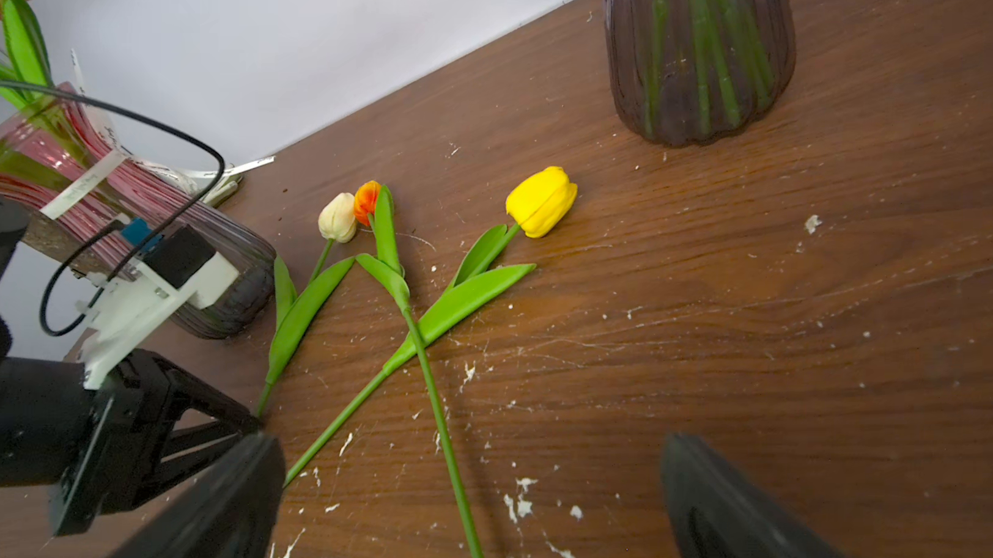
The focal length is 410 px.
What's the horizontal offset of the cream tulip seen at column 338, row 216 from the tool tip in this view? Report lengths in mm. No need to be exact. Reply in plain English.
The left/right gap between the gripper fingers and the cream tulip seen at column 338, row 216 measures 108 mm left.

How much left-right adjustment before the fingers are lined up with the yellow tulip seen at column 539, row 200? Report lengths in mm. No need to be exact. Reply in plain English.
Relative to the jaws, the side-to-side position of the yellow tulip seen at column 539, row 200 is 53 mm right.

L/R offset to the orange tulip seen at column 368, row 197 from the tips? Report lengths in mm. No need to be exact. Reply in plain English.
Measured sideways from the fingers, the position of the orange tulip seen at column 368, row 197 is 79 mm left.

